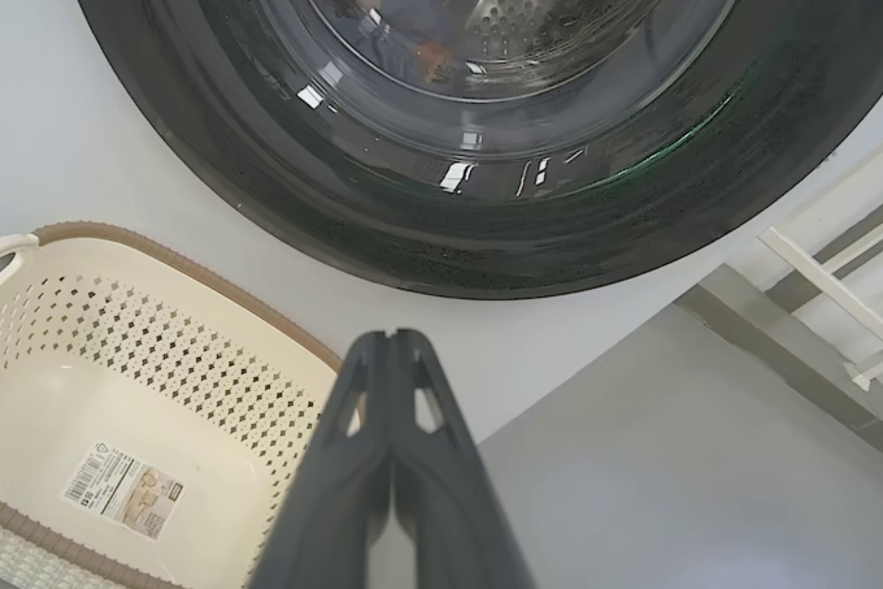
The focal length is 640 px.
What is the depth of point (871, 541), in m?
1.110
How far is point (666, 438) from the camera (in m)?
0.947
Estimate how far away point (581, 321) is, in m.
0.505
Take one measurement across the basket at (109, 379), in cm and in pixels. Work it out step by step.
True size: about 23.0 cm
Edges: (16, 585), (168, 250)
Size in pixels = sqrt((168 - 16)^2 + (585 - 250)^2) = 368 px
